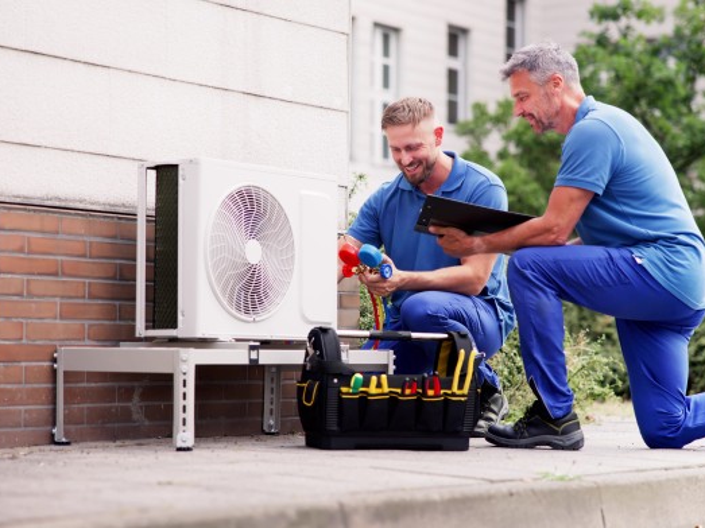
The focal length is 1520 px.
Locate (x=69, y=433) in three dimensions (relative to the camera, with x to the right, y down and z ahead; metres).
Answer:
(-1.14, 0.68, 6.16)

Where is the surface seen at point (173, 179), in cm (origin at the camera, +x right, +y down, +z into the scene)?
(-72, -34, 608)

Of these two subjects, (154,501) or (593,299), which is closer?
(154,501)

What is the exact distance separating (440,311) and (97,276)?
143cm

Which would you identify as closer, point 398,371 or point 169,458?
point 169,458

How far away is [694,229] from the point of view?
20.7ft

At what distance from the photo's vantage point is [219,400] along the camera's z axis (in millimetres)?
6746

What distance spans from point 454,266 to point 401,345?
17.4 inches

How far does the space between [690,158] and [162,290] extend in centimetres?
1519

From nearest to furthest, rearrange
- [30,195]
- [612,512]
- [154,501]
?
[154,501] < [612,512] < [30,195]

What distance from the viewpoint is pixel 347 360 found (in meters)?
6.29

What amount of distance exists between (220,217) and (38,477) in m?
1.67

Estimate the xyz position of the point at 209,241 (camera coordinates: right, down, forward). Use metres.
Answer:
(-0.56, -0.09, 5.95)

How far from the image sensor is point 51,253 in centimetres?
609

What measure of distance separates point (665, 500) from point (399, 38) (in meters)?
19.5

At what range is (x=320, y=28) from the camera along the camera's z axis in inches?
287

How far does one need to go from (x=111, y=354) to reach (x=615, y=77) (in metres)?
15.2

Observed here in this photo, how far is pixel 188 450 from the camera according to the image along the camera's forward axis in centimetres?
574

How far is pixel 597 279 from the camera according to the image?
6127 mm

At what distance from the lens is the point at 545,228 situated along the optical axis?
20.1 ft

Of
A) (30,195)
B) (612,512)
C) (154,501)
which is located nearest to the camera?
(154,501)

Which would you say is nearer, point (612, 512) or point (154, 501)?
point (154, 501)

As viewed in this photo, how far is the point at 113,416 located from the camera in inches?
250
